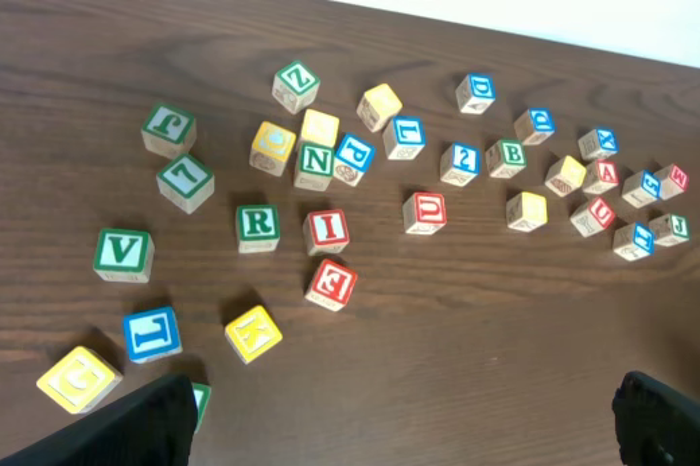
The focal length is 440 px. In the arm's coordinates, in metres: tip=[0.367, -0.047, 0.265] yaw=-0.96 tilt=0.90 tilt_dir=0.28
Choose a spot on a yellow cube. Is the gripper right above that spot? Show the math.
Yellow cube: pixel (253, 334)
Going straight down, the gripper lands at: (262, 408)
Error right in the image ~ -0.015 m
Error up in the image ~ 0.050 m
Image right, in the arm's axes = (cos(yaw), sin(yaw)) = (cos(-0.96), sin(-0.96)) = (0.574, -0.819)
Image up, in the arm's axes = (-sin(yaw), cos(yaw)) = (0.819, 0.574)
Move = error right * image right + error up * image up = -0.015 * (0.574, -0.819) + 0.050 * (0.819, 0.574) = (0.032, 0.041) m
Goal = tip + move = (0.367, -0.047) + (0.032, 0.041) = (0.399, -0.006) m
Length of the move = sqrt(0.032**2 + 0.041**2) = 0.052 m
Lined up (within 0.02 m)? 0.052 >= 0.02, so no
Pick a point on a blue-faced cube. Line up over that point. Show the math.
Blue-faced cube: pixel (403, 134)
Going straight down, the gripper lands at: (262, 408)
Error right in the image ~ 0.096 m
Error up in the image ~ 0.249 m
Image right, in the arm's axes = (cos(yaw), sin(yaw)) = (cos(-0.96), sin(-0.96)) = (0.574, -0.819)
Image up, in the arm's axes = (-sin(yaw), cos(yaw)) = (0.819, 0.574)
Move = error right * image right + error up * image up = 0.096 * (0.574, -0.819) + 0.249 * (0.819, 0.574) = (0.259, 0.064) m
Goal = tip + move = (0.367, -0.047) + (0.259, 0.064) = (0.626, 0.017) m
Length of the move = sqrt(0.259**2 + 0.064**2) = 0.267 m
Lined up to begin with (within 0.02 m)? 0.267 >= 0.02, so no
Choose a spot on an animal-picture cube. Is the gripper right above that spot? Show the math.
Animal-picture cube: pixel (170, 125)
Going straight down, the gripper lands at: (262, 408)
Error right in the image ~ -0.099 m
Error up in the image ~ 0.204 m
Image right, in the arm's axes = (cos(yaw), sin(yaw)) = (cos(-0.96), sin(-0.96)) = (0.574, -0.819)
Image up, in the arm's axes = (-sin(yaw), cos(yaw)) = (0.819, 0.574)
Move = error right * image right + error up * image up = -0.099 * (0.574, -0.819) + 0.204 * (0.819, 0.574) = (0.110, 0.198) m
Goal = tip + move = (0.367, -0.047) + (0.110, 0.198) = (0.477, 0.151) m
Length of the move = sqrt(0.110**2 + 0.198**2) = 0.227 m
Lined up (within 0.02 m)? 0.227 >= 0.02, so no
